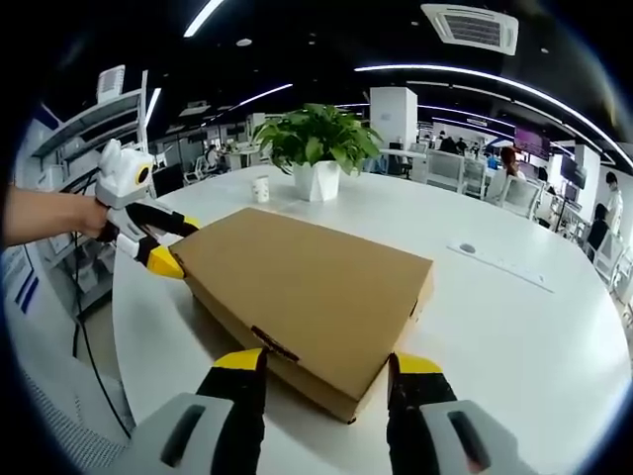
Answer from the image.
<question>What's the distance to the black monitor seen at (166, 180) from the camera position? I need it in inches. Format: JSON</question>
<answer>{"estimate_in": 71}</answer>
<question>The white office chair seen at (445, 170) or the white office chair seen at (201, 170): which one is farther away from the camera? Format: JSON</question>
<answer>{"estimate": "white office chair seen at (201, 170)"}</answer>
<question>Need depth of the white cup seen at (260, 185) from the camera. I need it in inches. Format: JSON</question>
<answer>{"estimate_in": 25}</answer>
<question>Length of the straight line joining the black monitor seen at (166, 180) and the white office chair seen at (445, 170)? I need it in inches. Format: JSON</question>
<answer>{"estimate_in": 126}</answer>
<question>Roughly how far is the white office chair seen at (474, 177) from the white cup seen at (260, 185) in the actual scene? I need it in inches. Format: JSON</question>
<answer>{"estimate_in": 110}</answer>
